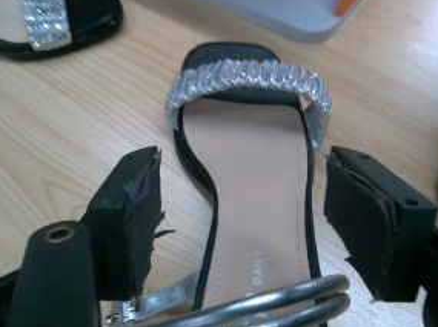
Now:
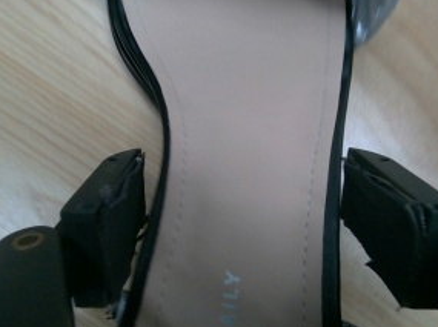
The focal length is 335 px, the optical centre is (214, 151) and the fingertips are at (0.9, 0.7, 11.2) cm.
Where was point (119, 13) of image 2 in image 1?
[182, 140]
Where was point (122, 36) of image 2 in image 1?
[184, 152]
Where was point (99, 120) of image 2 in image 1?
[167, 201]
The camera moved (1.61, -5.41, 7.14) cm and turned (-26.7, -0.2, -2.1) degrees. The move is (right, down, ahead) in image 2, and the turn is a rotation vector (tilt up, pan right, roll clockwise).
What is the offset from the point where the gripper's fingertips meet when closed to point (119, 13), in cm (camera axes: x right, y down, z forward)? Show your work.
Match in image 1: (182, 140)
Lens distortion: small
Corrected for the turn = (182, 140) rotated by (26.7, 0.2, 2.1) degrees = (182, -33)
Parallax in x = 182 − 119 = 63 px
Pixels from centre = 182 − 214 = -32 px
Depth = (focal length × move right − pixels from centre × move ahead) ÷ parallax = (335 × 1.61 − (-32) × 7.14) ÷ 63 = (539.35 − (-228.48)) ÷ 63 = 767.83 ÷ 63 = 12.2 cm
Right of the camera = (x − centre x) × depth ÷ focal length = (119 − 214) × 12.2 ÷ 335 = -3.5 cm
Down from the camera = (y − centre y) × depth ÷ focal length = (13 − 151) × 12.2 ÷ 335 = -5.0 cm
From the fingertips = (right, down, depth) − fingertips = (-3.5, -5.0, 12.2) − (0.9, 0.7, 11.2) = (-4.4, -5.7, 1.0) cm
Would the fingertips close on that exact spot? no
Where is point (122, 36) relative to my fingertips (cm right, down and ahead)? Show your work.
Match in image 1: (184, 152)
Lens distortion: small
Corrected for the turn = (184, 152) rotated by (26.7, 0.2, 2.1) degrees = (185, -17)
Parallax in x = 185 − 122 = 63 px
Pixels from centre = 185 − 214 = -29 px
Depth = (focal length × move right − pixels from centre × move ahead) ÷ parallax = (335 × 1.61 − (-29) × 7.14) ÷ 63 = (539.35 − (-207.06)) ÷ 63 = 746.41 ÷ 63 = 11.8 cm
Right of the camera = (x − centre x) × depth ÷ focal length = (122 − 214) × 11.8 ÷ 335 = -3.2 cm
Down from the camera = (y − centre y) × depth ÷ focal length = (36 − 151) × 11.8 ÷ 335 = -4.1 cm
From the fingertips = (right, down, depth) − fingertips = (-3.2, -4.1, 11.8) − (0.9, 0.7, 11.2) = (-4.1, -4.8, 0.6) cm
Would the fingertips close on that exact spot? no
